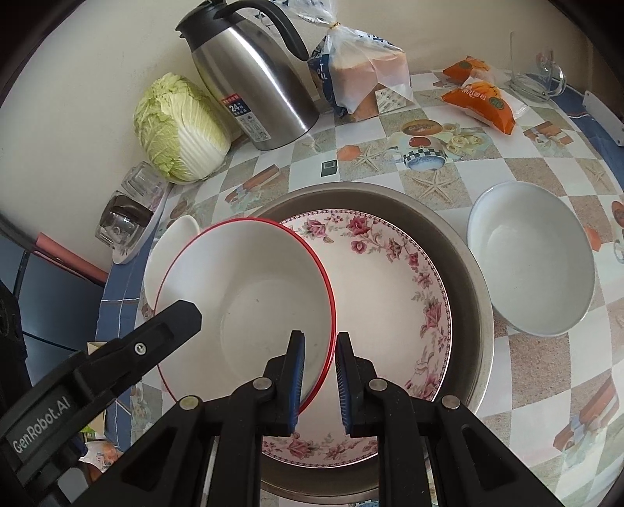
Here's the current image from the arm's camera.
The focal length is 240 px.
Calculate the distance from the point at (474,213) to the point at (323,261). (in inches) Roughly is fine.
Around 5 in.
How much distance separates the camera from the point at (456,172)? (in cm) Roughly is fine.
Approximately 20 cm.
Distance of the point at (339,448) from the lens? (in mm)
It's 117 mm away.
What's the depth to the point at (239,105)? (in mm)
About 260 mm.
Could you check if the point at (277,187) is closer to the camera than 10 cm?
No.
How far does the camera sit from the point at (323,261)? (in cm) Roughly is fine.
About 19 cm.
